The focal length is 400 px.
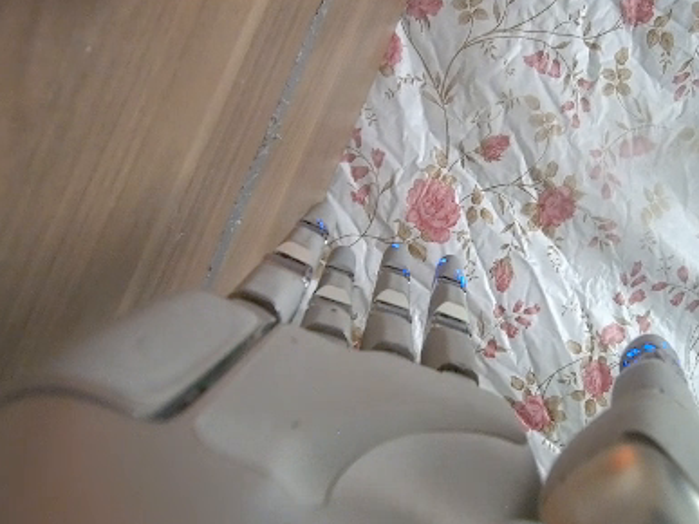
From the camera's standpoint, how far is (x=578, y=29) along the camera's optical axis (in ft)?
1.640

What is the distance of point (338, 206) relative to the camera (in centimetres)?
56.2

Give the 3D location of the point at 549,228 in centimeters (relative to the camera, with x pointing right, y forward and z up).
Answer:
(28.9, 53.6, 4.5)

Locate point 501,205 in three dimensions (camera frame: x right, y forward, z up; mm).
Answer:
(217, 543, 75)

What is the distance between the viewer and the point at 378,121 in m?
0.550

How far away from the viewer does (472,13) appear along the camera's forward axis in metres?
0.523

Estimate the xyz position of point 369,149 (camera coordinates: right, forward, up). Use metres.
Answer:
(0.031, 0.553, 0.142)

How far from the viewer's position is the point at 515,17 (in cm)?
51.2

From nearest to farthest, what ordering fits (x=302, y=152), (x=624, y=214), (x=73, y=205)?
(x=73, y=205) < (x=302, y=152) < (x=624, y=214)

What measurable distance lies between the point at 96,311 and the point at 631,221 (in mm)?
595

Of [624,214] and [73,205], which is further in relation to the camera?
[624,214]

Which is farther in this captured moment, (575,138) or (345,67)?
(575,138)

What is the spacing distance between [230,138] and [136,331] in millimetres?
198

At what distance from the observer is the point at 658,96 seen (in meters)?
0.491

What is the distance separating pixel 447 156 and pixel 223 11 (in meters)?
0.405

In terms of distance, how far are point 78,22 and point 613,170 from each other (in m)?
0.585

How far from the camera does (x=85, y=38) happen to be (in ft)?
0.464

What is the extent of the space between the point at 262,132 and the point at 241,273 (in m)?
0.125

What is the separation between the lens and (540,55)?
510mm

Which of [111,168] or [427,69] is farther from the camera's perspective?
[427,69]

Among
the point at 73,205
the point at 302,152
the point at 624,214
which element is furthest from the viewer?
the point at 624,214

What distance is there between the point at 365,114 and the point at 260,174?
27.7 cm

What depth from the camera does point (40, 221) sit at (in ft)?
0.515
